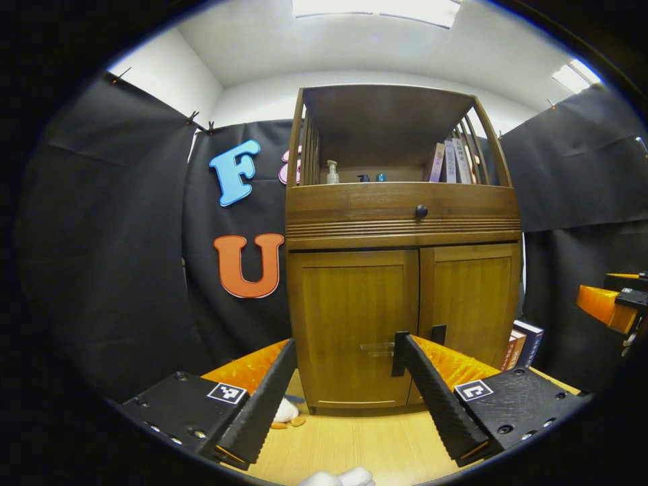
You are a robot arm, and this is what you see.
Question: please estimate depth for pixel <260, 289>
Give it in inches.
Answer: Around 31.9 inches.

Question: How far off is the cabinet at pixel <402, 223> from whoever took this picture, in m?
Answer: Around 0.390 metres.

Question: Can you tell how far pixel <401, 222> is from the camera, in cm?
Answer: Around 39.1 centimetres.

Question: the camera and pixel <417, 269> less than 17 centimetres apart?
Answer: No.

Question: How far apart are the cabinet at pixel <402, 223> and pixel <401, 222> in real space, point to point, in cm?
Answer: Around 0.4 centimetres.

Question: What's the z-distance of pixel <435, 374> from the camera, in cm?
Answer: Around 8.1 centimetres.

